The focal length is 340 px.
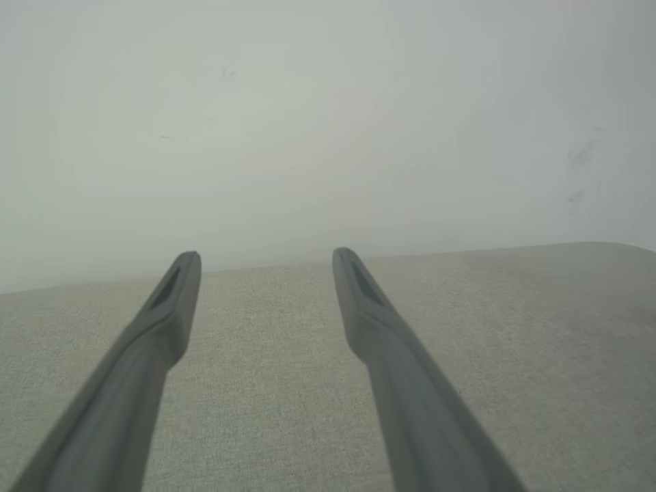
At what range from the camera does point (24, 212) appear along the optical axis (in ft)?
1.590

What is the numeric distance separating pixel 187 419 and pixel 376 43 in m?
0.566

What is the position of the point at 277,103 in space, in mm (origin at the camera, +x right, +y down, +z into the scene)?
(-80, -230, 525)

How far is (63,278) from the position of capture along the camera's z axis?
0.549m

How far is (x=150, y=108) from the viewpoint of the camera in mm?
473

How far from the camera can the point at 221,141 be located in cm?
52.5

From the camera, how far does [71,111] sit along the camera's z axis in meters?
0.443

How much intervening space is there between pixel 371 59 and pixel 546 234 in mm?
580

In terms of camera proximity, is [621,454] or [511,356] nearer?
[621,454]

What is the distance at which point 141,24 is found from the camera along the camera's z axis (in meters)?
0.424

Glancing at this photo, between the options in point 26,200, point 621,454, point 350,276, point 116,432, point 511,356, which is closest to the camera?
point 116,432

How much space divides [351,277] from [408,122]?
1.897 ft

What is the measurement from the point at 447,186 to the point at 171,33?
0.552m

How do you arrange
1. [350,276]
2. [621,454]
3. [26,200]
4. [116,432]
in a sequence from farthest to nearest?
[26,200]
[621,454]
[350,276]
[116,432]

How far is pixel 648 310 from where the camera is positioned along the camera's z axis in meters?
0.403

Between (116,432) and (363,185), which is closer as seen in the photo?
(116,432)

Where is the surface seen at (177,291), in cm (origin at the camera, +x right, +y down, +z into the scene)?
(-3.8, 1.2, 8.2)

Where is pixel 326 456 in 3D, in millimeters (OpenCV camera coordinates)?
(-1, 137, 224)

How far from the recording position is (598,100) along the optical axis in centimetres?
70.8

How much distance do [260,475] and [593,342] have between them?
327 mm

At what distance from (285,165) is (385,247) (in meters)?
0.269

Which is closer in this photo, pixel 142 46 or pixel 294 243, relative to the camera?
pixel 142 46

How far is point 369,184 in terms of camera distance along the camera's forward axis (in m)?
0.635
